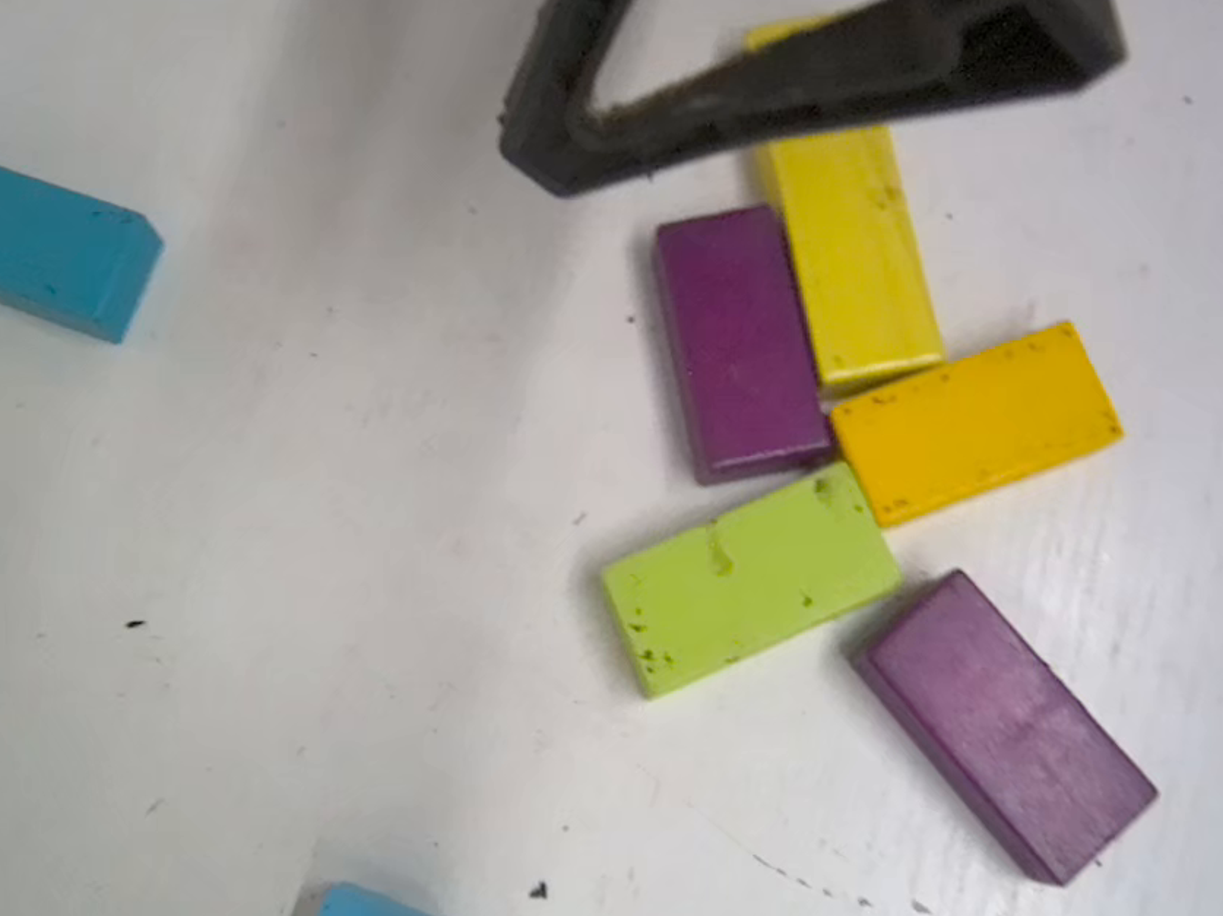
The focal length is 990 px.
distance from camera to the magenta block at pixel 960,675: 8 in.
